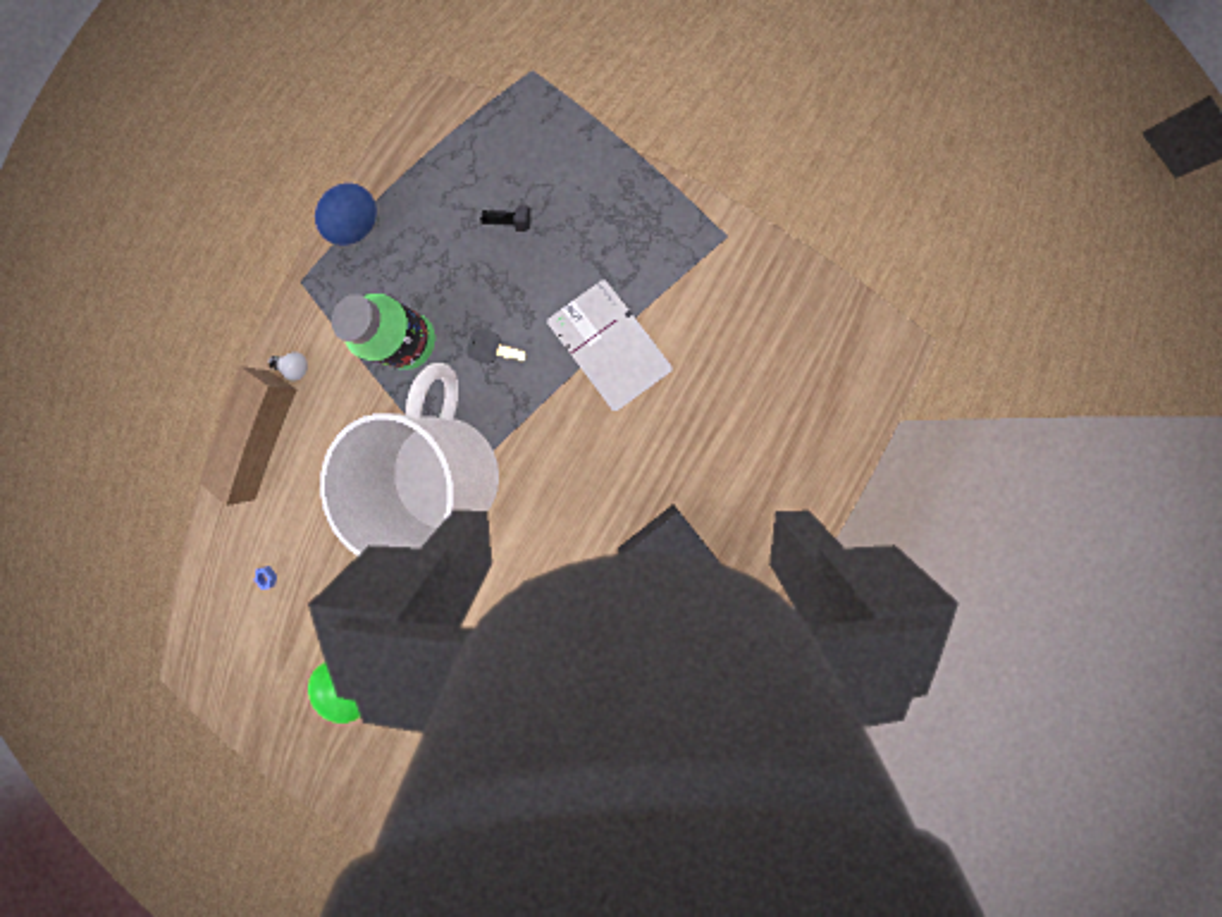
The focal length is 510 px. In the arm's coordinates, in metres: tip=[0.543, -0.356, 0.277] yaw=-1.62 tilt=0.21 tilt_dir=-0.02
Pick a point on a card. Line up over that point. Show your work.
Card: pixel (609, 345)
Where the gripper would land: (627, 475)
Gap right in the picture ≈ -0.013 m
Gap up in the picture ≈ 0.095 m
Picture right, in the arm's axes = (cos(yaw), sin(yaw)) = (cos(-1.62), sin(-1.62)) = (-0.049, -0.999)
Picture up, in the arm's axes = (-sin(yaw), cos(yaw)) = (0.999, -0.049)
Move = gap right * picture right + gap up * picture up = -0.013 * (-0.049, -0.999) + 0.095 * (0.999, -0.049) = (0.096, 0.008) m
Goal = tip + move = (0.543, -0.356) + (0.096, 0.008) = (0.639, -0.348) m
Distance to move = sqrt(0.096^2 + 0.008^2) = 0.096 m
Lined up before the move (within 0.02 m)? 0.096 >= 0.02, so no
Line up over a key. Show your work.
Key: pixel (490, 347)
Where the gripper would land: (627, 475)
Gap right in the picture ≈ -0.102 m
Gap up in the picture ≈ 0.095 m
Picture right, in the arm's axes = (cos(yaw), sin(yaw)) = (cos(-1.62), sin(-1.62)) = (-0.049, -0.999)
Picture up, in the arm's axes = (-sin(yaw), cos(yaw)) = (0.999, -0.049)
Move = gap right * picture right + gap up * picture up = -0.102 * (-0.049, -0.999) + 0.095 * (0.999, -0.049) = (0.100, 0.097) m
Goal = tip + move = (0.543, -0.356) + (0.100, 0.097) = (0.643, -0.259) m
Distance to move = sqrt(0.100^2 + 0.097^2) = 0.139 m
Lined up before the move (within 0.02 m)? 0.139 >= 0.02, so no
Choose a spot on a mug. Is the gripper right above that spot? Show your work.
Mug: pixel (404, 471)
Where the gripper would land: (627, 475)
Gap right in the picture ≈ -0.172 m
Gap up in the picture ≈ 0.002 m
Picture right, in the arm's axes = (cos(yaw), sin(yaw)) = (cos(-1.62), sin(-1.62)) = (-0.049, -0.999)
Picture up, in the arm's axes = (-sin(yaw), cos(yaw)) = (0.999, -0.049)
Move = gap right * picture right + gap up * picture up = -0.172 * (-0.049, -0.999) + 0.002 * (0.999, -0.049) = (0.010, 0.172) m
Goal = tip + move = (0.543, -0.356) + (0.010, 0.172) = (0.553, -0.184) m
Distance to move = sqrt(0.010^2 + 0.172^2) = 0.172 m
Lined up (within 0.02 m)? 0.172 >= 0.02, so no
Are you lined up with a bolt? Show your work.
Bolt: pixel (509, 218)
Where the gripper would land: (627, 475)
Gap right in the picture ≈ -0.089 m
Gap up in the picture ≈ 0.194 m
Picture right, in the arm's axes = (cos(yaw), sin(yaw)) = (cos(-1.62), sin(-1.62)) = (-0.049, -0.999)
Picture up, in the arm's axes = (-sin(yaw), cos(yaw)) = (0.999, -0.049)
Move = gap right * picture right + gap up * picture up = -0.089 * (-0.049, -0.999) + 0.194 * (0.999, -0.049) = (0.198, 0.079) m
Goal = tip + move = (0.543, -0.356) + (0.198, 0.079) = (0.741, -0.277) m
Distance to move = sqrt(0.198^2 + 0.079^2) = 0.213 m
Lined up (within 0.02 m)? 0.213 >= 0.02, so no
